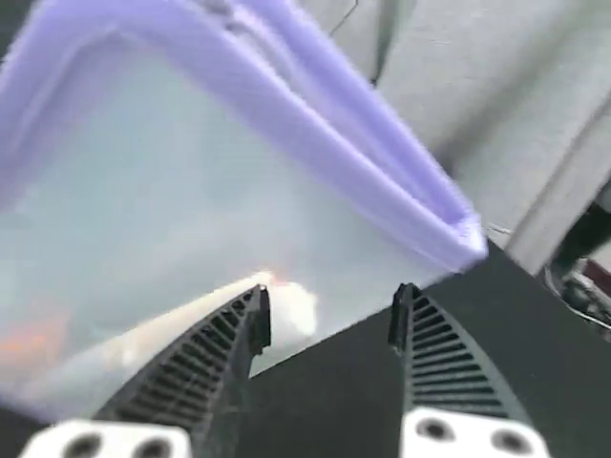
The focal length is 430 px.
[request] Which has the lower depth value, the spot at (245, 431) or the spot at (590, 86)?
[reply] spot at (245, 431)
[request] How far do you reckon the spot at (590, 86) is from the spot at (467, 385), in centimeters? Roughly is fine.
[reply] 63
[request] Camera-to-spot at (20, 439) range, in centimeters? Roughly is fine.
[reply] 24
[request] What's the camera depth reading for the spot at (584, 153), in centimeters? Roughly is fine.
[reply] 61
